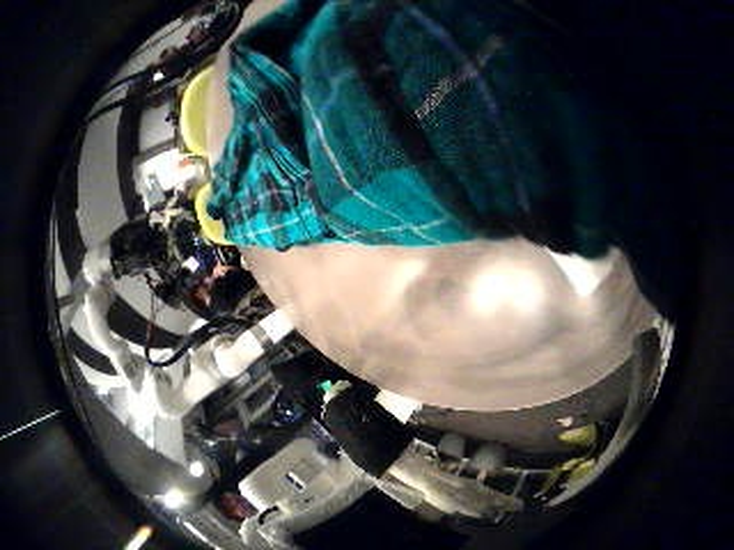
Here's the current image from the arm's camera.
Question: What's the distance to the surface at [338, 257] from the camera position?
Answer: It's about 0.18 m away.

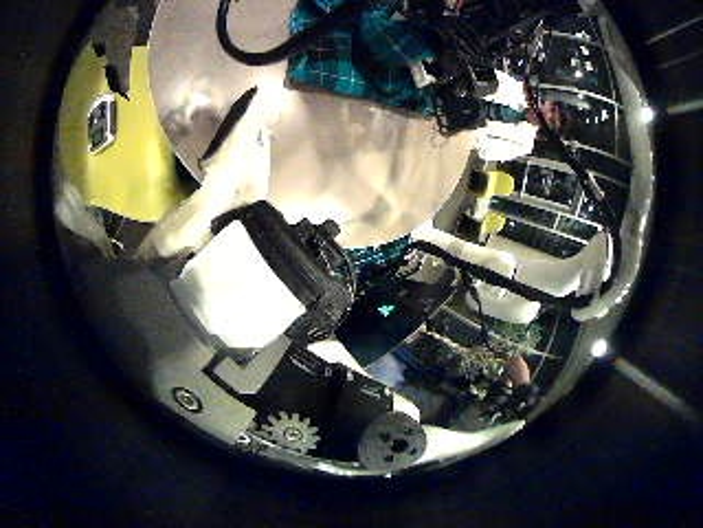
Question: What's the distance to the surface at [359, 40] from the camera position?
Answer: It's about 0.20 m away.

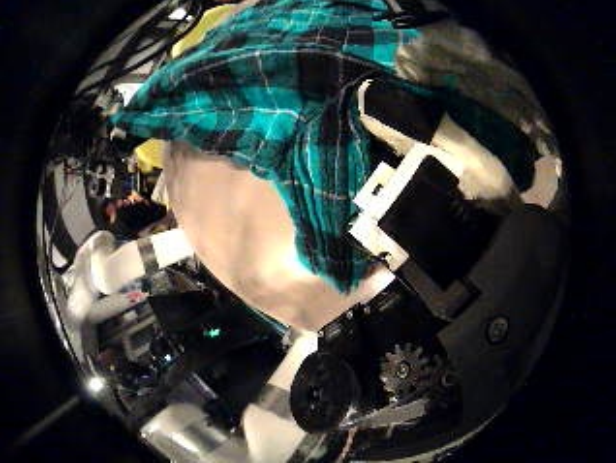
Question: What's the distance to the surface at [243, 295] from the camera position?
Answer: It's about 0.20 m away.

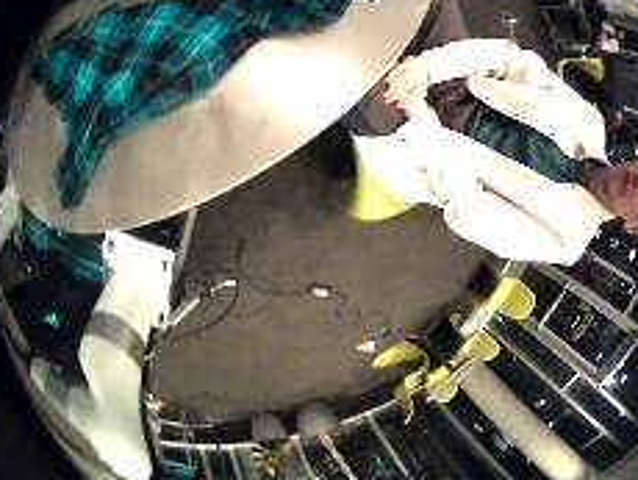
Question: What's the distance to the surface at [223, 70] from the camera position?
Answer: It's about 0.17 m away.

